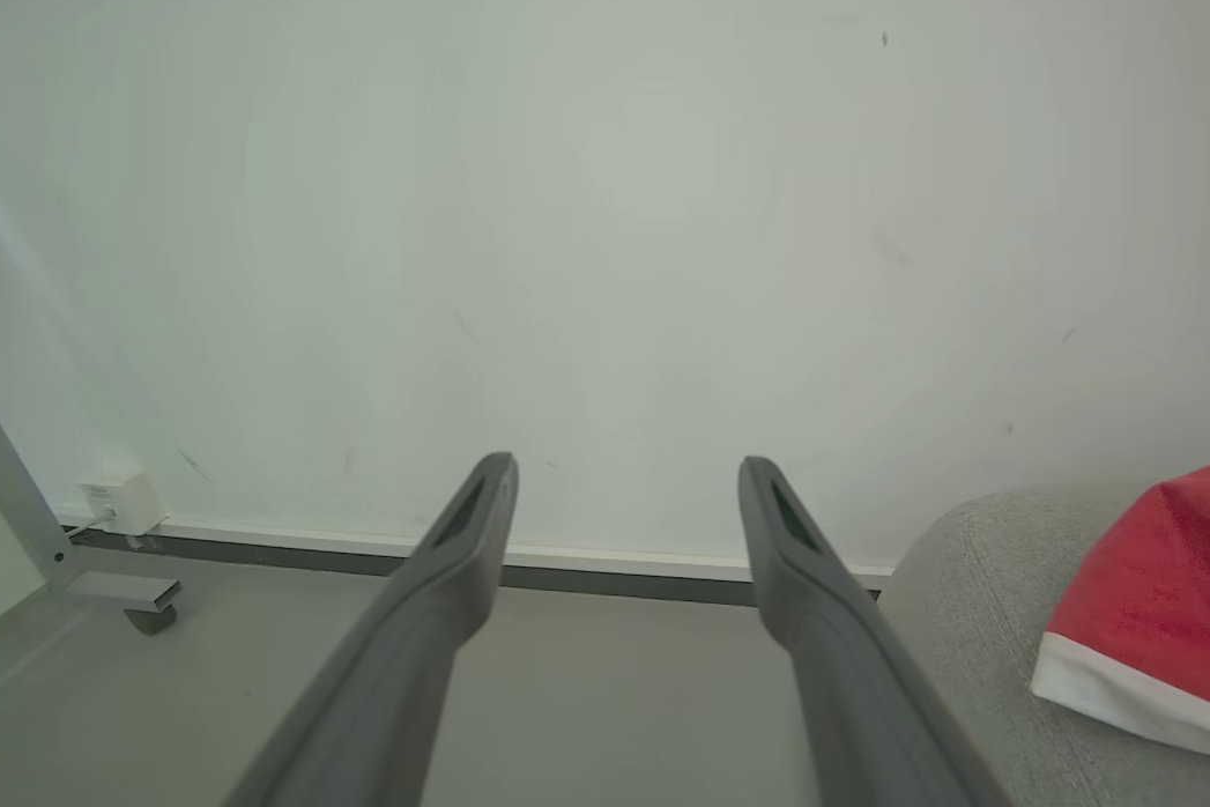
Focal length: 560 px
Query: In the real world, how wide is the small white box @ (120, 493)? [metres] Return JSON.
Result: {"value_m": 0.094}
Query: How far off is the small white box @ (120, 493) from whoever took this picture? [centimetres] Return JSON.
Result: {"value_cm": 79.4}
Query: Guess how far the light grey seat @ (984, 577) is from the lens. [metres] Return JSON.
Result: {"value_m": 0.298}
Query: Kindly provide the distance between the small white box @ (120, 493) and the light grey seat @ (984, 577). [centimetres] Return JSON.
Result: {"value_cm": 105.5}
